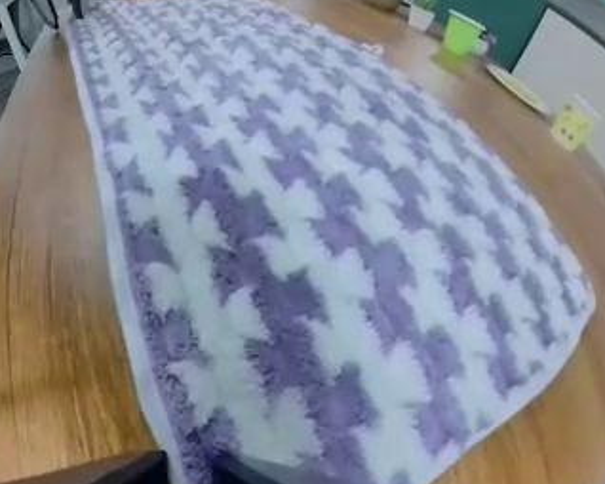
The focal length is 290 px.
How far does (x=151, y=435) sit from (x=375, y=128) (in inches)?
10.38

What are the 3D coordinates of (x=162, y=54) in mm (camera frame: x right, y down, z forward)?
(-133, -216, 278)

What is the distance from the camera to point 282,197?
176 mm

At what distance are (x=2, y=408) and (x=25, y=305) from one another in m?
0.059

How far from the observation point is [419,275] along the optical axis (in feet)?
0.553

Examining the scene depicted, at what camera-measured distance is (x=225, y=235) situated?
0.153 metres

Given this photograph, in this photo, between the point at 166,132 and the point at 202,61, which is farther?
the point at 202,61

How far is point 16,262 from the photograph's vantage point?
0.117 metres

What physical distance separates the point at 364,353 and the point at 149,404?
0.335ft

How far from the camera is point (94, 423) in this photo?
0.086 meters

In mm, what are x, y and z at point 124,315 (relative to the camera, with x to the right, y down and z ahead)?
(-84, 33, 116)

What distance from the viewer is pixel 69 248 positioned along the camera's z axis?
13.1 centimetres

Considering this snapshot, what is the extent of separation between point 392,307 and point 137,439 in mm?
139

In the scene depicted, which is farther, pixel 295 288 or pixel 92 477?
pixel 295 288

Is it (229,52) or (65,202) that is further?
(229,52)

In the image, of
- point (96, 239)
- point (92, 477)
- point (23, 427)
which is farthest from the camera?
point (96, 239)

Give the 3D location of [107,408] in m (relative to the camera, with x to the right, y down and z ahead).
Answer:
(-0.083, 0.073, 0.092)

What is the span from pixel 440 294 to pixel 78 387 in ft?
0.645

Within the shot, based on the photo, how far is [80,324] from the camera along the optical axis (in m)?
0.110

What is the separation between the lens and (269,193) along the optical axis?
0.176 m

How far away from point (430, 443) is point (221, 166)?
19.1 cm

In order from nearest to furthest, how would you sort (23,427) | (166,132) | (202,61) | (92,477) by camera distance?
(92,477) → (23,427) → (166,132) → (202,61)

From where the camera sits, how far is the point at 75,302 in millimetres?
115
